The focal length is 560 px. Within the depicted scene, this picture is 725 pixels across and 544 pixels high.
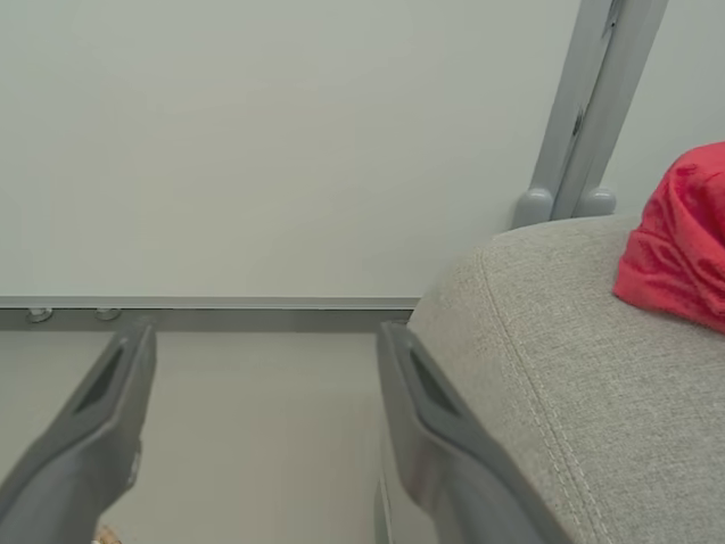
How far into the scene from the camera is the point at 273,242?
69.8 centimetres

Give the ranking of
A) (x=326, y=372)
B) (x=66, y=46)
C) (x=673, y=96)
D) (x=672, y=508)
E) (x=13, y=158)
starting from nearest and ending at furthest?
1. (x=672, y=508)
2. (x=66, y=46)
3. (x=13, y=158)
4. (x=673, y=96)
5. (x=326, y=372)

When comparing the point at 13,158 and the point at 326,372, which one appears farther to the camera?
the point at 326,372

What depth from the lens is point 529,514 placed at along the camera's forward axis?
0.237ft

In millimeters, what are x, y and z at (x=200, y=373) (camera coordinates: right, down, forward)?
(-214, 138, 720)

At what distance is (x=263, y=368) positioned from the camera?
73.9 cm

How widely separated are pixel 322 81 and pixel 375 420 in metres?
0.40

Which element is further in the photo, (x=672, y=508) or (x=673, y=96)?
(x=673, y=96)

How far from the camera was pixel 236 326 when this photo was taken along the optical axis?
0.80m

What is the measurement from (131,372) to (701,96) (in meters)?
0.71

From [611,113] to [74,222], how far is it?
0.62 metres

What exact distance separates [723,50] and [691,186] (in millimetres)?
417

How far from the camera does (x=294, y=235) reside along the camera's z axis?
69.5 centimetres

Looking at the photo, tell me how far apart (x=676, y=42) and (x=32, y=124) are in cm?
67.5

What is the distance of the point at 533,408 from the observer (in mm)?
295

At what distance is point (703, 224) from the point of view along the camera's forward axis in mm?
307

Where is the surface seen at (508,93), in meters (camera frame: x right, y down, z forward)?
(0.148, -0.185, 0.632)

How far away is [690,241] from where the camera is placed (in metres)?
0.30

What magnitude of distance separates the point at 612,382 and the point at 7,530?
28.0 cm

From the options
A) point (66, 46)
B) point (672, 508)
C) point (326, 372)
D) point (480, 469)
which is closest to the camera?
point (480, 469)

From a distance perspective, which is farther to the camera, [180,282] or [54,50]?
[180,282]

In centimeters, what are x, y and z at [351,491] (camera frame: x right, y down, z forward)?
(-1.2, 23.7, 60.4)

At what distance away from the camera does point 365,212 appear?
0.69 m
